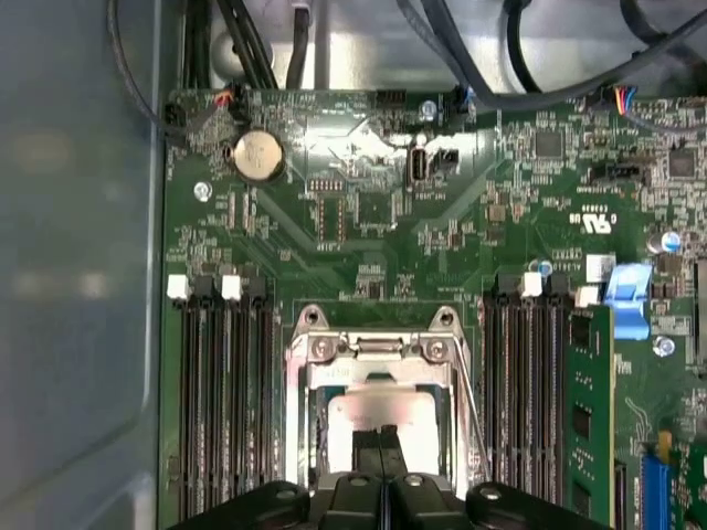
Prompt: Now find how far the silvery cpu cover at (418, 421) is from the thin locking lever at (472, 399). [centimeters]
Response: About 2.5 cm

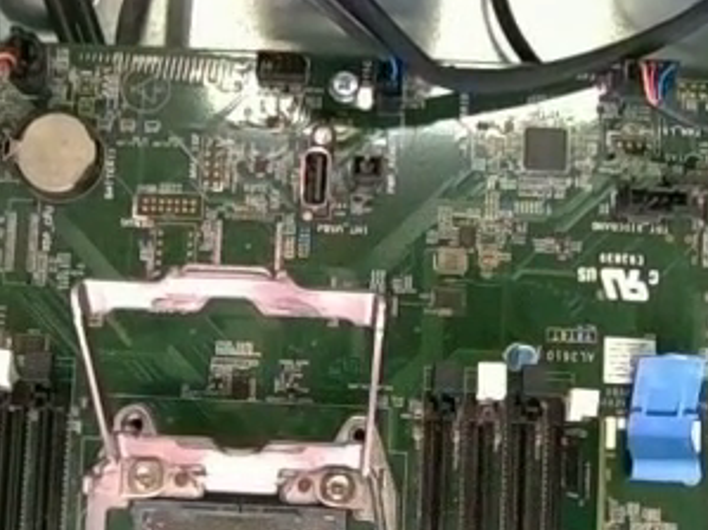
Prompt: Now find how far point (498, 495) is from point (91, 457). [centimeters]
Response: About 9.9 cm

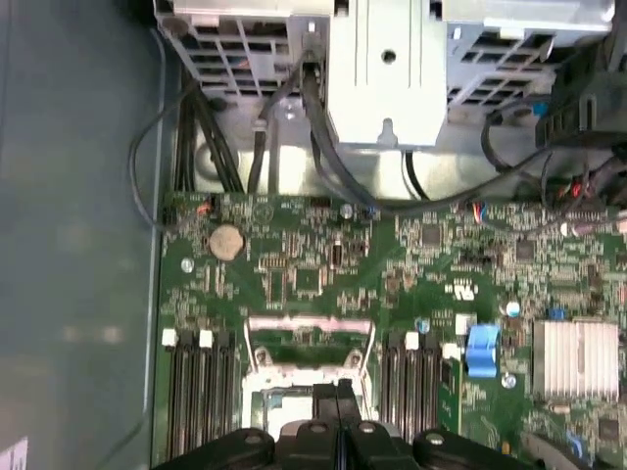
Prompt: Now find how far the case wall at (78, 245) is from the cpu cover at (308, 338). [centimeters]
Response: About 13.2 cm

